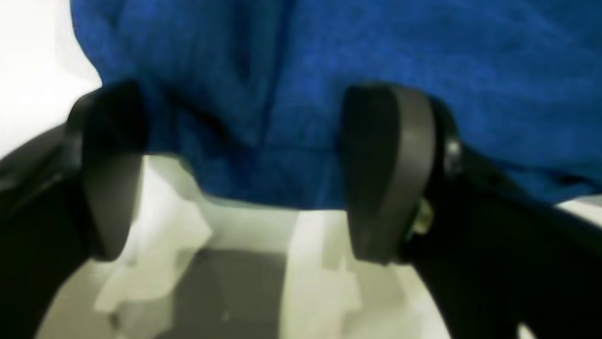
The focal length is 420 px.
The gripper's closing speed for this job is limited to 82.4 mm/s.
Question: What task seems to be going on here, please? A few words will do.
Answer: Handling or folding a cloth

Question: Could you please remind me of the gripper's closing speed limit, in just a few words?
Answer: 82.4 mm/s

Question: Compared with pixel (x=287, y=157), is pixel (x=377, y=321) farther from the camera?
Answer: yes

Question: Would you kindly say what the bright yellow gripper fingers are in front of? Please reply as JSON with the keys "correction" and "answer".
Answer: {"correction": "The gripper fingers are black, not bright yellow.", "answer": "a piece of blue fabric on a pale surface"}

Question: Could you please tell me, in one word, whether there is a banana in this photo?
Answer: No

